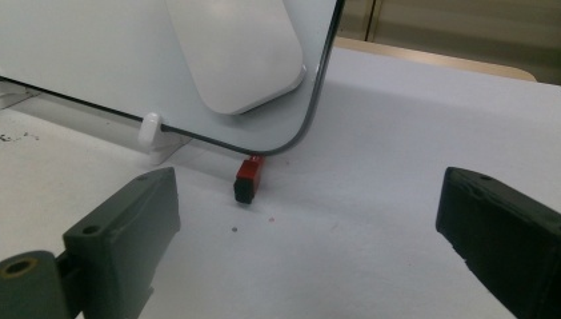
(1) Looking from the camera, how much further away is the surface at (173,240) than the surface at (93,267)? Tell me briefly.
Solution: Looks like 10.1 centimetres.
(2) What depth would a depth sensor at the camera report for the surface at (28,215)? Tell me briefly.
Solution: It's roughly 16.8 centimetres from the lens.
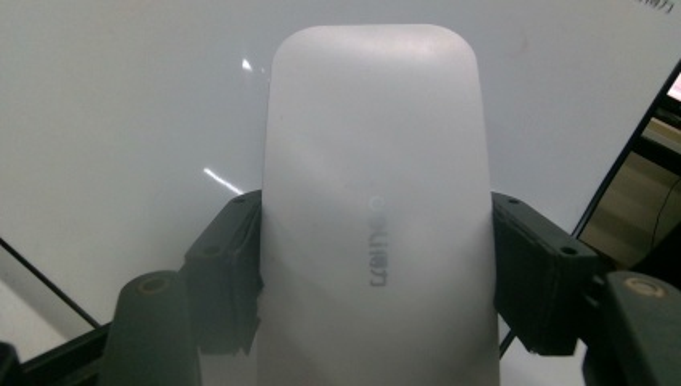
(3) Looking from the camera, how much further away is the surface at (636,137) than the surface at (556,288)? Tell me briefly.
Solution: Looks like 8.4 centimetres.
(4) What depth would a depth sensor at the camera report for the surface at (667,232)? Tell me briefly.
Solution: It's roughly 118.5 centimetres from the lens.
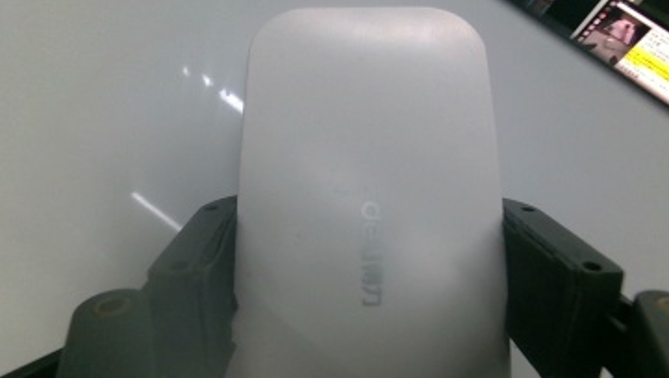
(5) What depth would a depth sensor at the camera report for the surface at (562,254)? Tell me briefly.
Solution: It's roughly 7.2 centimetres from the lens.
